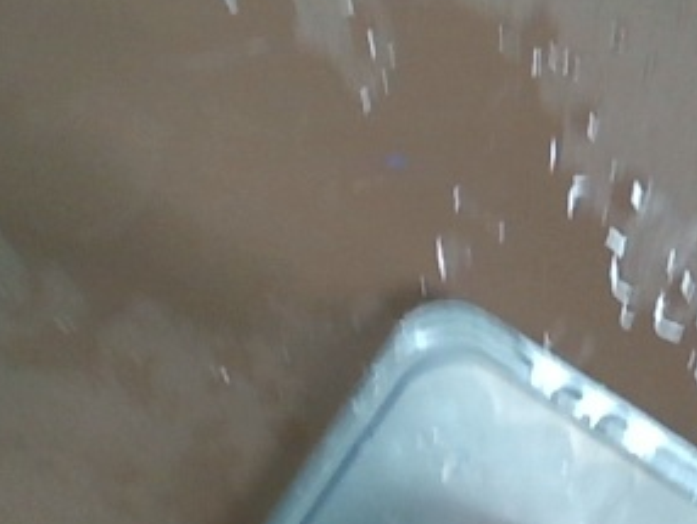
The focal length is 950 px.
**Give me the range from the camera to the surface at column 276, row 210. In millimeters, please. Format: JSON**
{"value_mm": 302}

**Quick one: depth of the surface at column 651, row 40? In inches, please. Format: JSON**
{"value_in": 11.2}

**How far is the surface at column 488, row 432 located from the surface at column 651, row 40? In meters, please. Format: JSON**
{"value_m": 0.131}

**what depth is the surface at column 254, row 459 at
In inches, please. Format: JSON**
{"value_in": 12.3}

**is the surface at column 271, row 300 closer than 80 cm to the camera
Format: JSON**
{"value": true}

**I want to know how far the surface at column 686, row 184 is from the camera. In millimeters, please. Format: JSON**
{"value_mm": 290}

